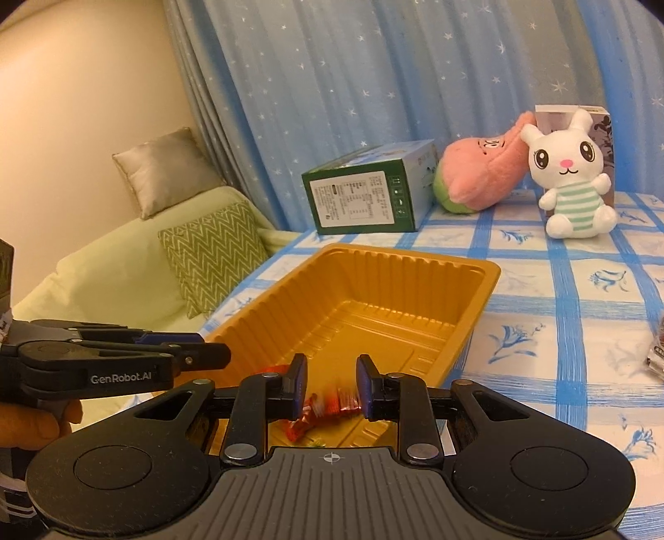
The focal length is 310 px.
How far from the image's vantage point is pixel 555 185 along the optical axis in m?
0.34

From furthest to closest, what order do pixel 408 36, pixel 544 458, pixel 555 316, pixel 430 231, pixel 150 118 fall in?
1. pixel 150 118
2. pixel 408 36
3. pixel 430 231
4. pixel 555 316
5. pixel 544 458

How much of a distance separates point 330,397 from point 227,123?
1.38 meters

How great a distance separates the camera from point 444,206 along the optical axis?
531 mm

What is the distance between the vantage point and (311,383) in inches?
11.45

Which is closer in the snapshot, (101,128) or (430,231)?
(430,231)

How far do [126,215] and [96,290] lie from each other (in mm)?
443

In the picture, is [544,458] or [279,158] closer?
[544,458]

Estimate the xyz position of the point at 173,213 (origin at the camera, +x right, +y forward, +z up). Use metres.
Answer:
(-0.677, 1.183, 0.318)

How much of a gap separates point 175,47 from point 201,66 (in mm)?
319

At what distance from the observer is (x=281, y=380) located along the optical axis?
9.9 cm

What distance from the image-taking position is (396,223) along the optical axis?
0.52 meters

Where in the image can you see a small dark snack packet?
[658,353]

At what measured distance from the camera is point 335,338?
0.34 metres

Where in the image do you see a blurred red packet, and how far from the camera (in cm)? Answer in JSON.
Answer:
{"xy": [336, 401], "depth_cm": 25.4}

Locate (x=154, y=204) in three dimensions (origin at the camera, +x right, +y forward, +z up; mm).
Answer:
(-765, 1153, 360)

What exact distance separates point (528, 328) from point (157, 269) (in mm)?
1265

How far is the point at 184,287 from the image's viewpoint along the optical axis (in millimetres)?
1169

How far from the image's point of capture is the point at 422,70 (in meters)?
0.65

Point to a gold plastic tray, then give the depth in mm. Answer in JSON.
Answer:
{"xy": [415, 258], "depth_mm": 307}
